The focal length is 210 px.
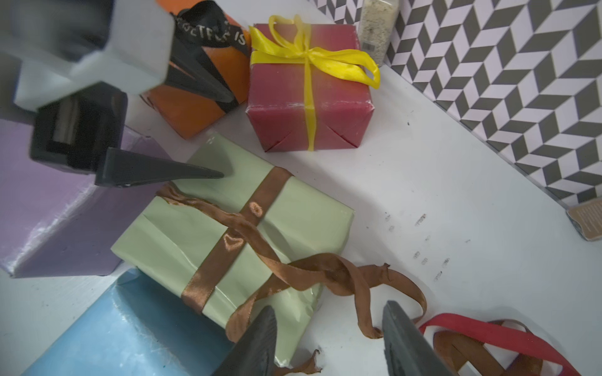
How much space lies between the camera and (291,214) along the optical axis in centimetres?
19.8

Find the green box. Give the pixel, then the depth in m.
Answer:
[182,228], 0.187 m

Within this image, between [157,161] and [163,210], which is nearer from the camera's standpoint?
[157,161]

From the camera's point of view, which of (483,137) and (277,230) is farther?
(483,137)

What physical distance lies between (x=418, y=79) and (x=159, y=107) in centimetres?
40.4

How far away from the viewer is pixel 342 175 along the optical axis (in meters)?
0.30

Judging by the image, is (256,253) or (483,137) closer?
(256,253)

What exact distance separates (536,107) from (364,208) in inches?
10.34

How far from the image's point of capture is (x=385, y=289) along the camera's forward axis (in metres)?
0.25

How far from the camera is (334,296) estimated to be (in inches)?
9.37

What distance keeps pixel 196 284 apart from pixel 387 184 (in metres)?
0.26

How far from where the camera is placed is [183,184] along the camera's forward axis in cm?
20.6

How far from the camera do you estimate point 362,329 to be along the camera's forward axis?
20.0cm

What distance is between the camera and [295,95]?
0.24 metres

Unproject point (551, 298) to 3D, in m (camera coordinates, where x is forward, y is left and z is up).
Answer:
(0.259, -0.296, -0.120)

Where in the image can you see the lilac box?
(49, 221)

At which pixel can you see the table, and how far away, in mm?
[424, 195], 304 mm

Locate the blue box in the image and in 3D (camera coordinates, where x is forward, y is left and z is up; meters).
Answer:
(113, 325), at (0.148, 0.139, -0.086)

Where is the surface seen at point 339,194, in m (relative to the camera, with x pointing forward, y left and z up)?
(0.291, -0.039, -0.001)

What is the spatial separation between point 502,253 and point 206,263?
0.35 meters

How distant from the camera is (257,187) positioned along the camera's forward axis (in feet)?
0.67

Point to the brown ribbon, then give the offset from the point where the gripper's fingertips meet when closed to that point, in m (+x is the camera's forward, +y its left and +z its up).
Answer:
(247, 228), offset (0.091, 0.056, 0.022)

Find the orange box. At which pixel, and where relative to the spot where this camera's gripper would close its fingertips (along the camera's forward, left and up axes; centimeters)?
(189, 110), offset (17.6, 15.7, 15.1)
